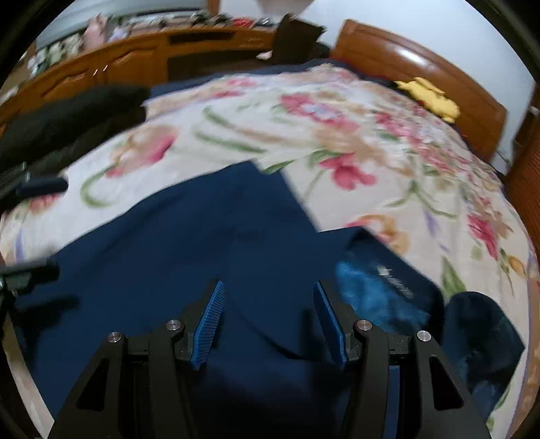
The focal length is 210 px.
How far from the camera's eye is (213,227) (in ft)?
0.647

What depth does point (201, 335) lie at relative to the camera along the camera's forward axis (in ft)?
0.237

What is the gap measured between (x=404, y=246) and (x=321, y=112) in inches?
16.37

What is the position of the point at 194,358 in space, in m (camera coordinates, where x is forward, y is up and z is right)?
(0.059, -0.047, -0.026)

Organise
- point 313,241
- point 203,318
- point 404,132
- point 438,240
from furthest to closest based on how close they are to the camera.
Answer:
point 404,132, point 438,240, point 313,241, point 203,318

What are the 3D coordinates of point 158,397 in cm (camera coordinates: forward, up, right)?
(3.7, -4.9, -3.1)

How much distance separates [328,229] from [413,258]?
0.415ft

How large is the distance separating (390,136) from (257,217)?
530mm

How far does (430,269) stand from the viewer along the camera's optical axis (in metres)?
0.224

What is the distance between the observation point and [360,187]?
310mm

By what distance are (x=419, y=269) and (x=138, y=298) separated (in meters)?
0.310

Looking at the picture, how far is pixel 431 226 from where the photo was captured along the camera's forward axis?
28.4 centimetres

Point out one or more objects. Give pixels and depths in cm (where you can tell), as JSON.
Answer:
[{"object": "garment", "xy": [201, 244], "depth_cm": 18.6}, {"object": "collar label", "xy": [396, 281]}]

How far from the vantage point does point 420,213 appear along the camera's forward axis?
299 mm

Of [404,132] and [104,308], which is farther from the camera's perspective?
[404,132]

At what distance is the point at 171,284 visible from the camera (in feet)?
0.514

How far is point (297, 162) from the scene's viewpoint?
12.80 inches

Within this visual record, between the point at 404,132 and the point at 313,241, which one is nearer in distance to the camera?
the point at 313,241
